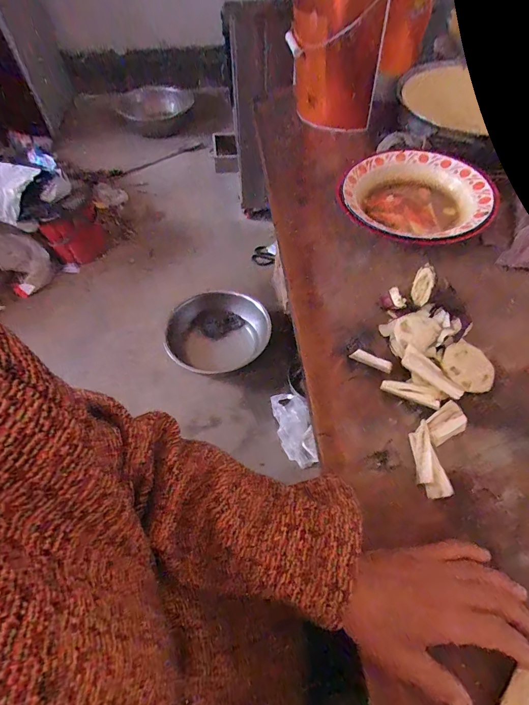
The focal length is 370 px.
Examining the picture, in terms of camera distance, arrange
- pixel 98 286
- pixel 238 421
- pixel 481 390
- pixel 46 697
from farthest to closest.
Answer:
pixel 98 286
pixel 238 421
pixel 481 390
pixel 46 697

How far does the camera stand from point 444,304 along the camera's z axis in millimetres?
459

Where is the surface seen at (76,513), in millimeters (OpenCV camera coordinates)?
(-104, 89, 201)

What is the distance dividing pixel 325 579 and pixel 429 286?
340mm

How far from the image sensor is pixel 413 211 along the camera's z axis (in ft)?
1.878

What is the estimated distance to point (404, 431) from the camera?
1.243 feet

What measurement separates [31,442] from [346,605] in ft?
0.765

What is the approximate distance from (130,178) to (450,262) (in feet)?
4.913

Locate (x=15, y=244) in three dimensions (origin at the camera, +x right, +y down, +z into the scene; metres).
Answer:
(-0.812, -0.351, 1.191)

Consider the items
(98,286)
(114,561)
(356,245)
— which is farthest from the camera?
(98,286)

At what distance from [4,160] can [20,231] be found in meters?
0.242

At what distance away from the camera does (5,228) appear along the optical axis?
1.147 metres

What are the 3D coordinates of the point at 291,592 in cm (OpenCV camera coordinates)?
(2.0, 17.3, 26.4)

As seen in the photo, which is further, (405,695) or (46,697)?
(405,695)

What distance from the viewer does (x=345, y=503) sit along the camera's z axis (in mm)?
298

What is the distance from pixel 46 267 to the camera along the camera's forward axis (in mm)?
1274

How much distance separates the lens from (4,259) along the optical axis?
47.53 inches

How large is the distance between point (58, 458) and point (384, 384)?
322 millimetres

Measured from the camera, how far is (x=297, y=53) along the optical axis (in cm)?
69.0

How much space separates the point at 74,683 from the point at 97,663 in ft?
0.052

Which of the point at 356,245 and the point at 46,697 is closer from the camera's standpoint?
the point at 46,697

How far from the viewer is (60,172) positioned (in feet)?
3.886

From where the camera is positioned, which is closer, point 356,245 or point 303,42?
point 356,245
